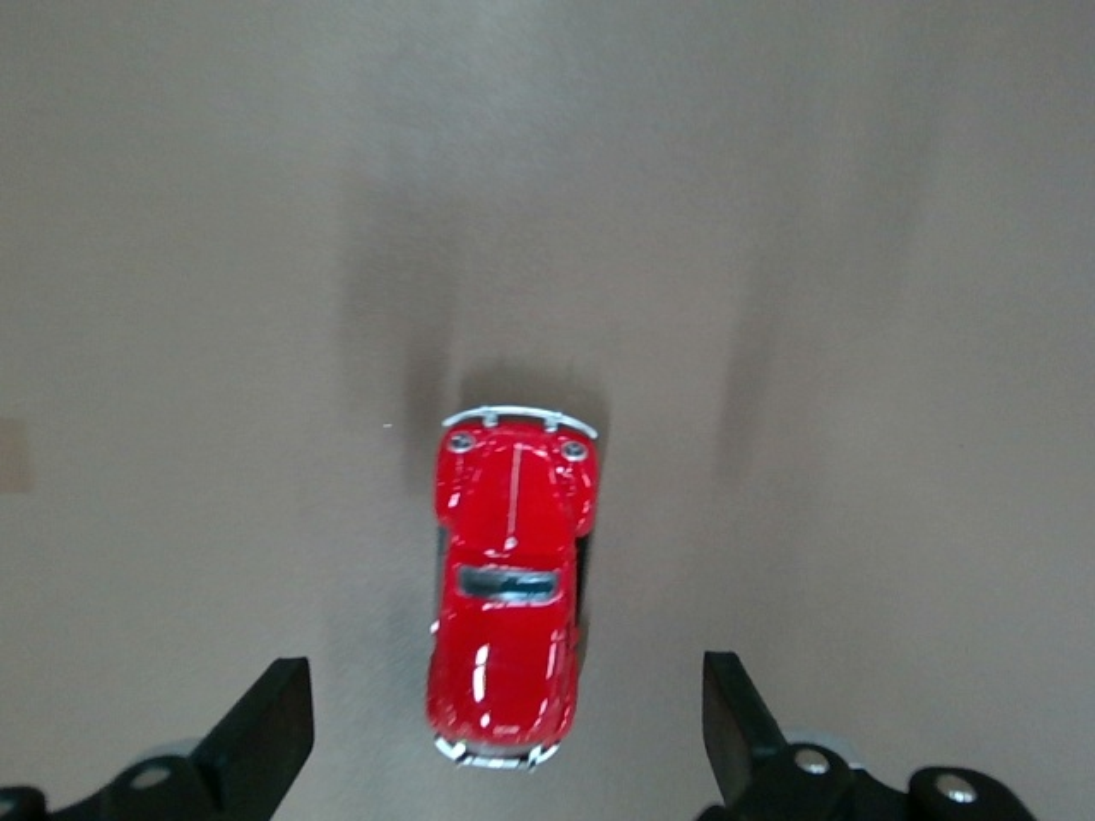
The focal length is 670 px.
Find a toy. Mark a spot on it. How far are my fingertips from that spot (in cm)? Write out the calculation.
Where the fingertips would meet: at (511, 668), depth: about 16.4 cm
Toy: at (507, 582), depth: about 17.7 cm
Ahead = object depth - fingertip depth = 17.7 - 16.4 = 1.3 cm
Right of the fingertips: about -0.2 cm
Down from the fingertips: about -1.8 cm
Total distance = sqrt(ahead^2 + right^2 + down^2) = sqrt(1.3^2 + (-0.2)^2 + (-1.8)^2) = 2.2 cm
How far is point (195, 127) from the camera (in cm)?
18.2
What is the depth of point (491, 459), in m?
0.177
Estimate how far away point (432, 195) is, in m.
0.187
